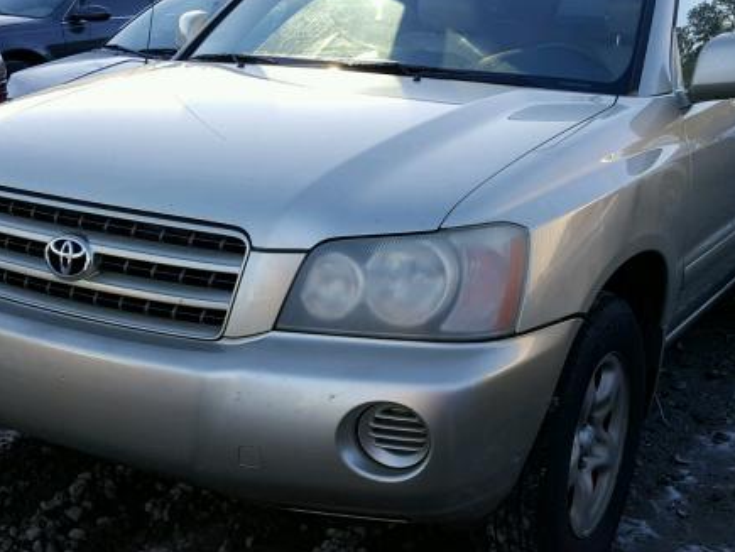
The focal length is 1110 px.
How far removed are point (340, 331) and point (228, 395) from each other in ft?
0.86

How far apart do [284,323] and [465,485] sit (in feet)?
1.65

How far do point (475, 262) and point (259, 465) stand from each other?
0.61 m

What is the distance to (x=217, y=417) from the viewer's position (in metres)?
2.27

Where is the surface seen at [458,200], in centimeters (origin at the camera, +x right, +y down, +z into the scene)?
(20, -16, 236)

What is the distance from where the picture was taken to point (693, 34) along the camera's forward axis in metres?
3.55

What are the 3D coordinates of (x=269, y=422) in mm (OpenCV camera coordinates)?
(-198, 296, 2239)

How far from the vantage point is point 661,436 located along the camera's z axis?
12.9 ft

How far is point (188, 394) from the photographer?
7.49 ft

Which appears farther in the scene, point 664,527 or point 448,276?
point 664,527

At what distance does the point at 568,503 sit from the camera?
2.73 m

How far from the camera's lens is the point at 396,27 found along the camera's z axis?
360 cm

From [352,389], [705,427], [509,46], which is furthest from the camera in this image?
[705,427]

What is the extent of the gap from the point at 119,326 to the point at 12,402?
0.33 meters

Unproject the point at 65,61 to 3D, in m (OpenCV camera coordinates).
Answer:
(-1.97, -1.40, 7.19)

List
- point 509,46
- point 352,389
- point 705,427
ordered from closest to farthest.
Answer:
1. point 352,389
2. point 509,46
3. point 705,427

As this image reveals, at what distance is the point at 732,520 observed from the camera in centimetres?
332

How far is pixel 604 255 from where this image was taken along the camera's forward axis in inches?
103

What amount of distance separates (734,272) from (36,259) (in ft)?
8.41

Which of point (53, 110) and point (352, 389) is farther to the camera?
point (53, 110)

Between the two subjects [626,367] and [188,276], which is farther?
[626,367]

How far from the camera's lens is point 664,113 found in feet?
10.2

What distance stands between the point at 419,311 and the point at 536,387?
0.31 metres
